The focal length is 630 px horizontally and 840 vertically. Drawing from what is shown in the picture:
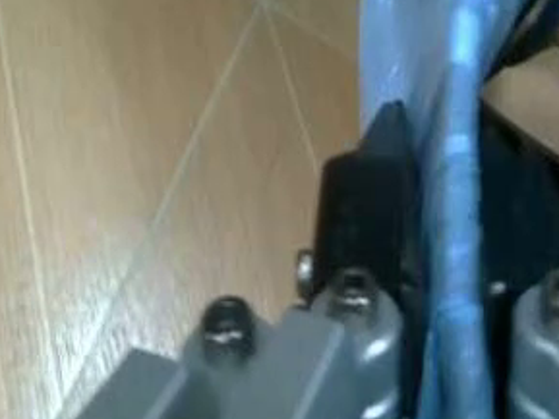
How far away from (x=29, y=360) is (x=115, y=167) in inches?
3.14

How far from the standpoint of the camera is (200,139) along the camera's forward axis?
351mm

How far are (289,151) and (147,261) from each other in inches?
3.41

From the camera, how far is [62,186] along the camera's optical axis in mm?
336

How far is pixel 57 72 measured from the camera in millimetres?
355

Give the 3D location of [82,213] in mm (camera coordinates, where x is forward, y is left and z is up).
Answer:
(333, 97, -1)

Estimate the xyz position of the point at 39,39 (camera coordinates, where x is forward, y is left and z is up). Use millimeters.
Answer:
(359, 129, 70)

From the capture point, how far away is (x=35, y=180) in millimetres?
336

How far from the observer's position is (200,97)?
358mm

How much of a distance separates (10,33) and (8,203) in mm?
76

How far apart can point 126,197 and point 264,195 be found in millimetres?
70

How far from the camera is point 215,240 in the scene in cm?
33.6

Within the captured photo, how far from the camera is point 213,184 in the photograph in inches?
13.58

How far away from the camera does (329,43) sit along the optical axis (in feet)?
1.239

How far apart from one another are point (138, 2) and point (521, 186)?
305 millimetres

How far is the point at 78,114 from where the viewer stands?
34.8 centimetres

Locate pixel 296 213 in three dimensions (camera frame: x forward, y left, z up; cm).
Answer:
(34.6, -1.1, -0.1)
